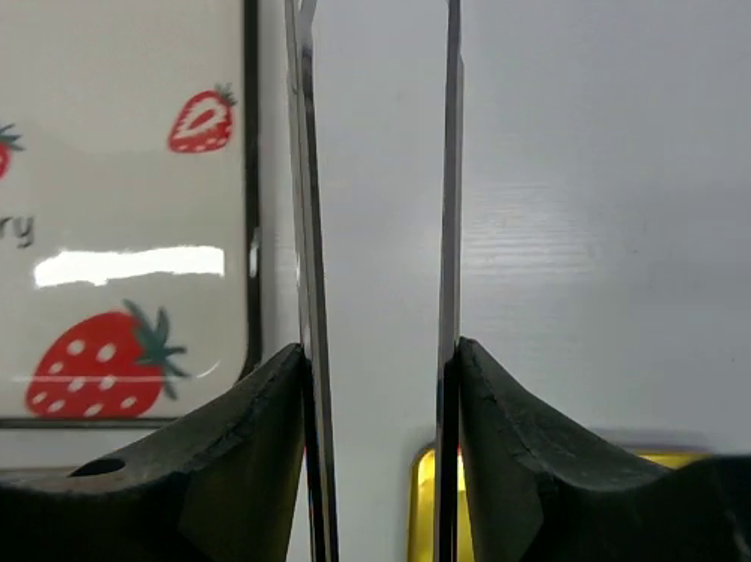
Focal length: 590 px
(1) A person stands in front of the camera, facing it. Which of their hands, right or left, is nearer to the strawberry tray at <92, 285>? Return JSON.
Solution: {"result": "right"}
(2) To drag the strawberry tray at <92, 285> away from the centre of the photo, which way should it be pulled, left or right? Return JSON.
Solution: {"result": "left"}
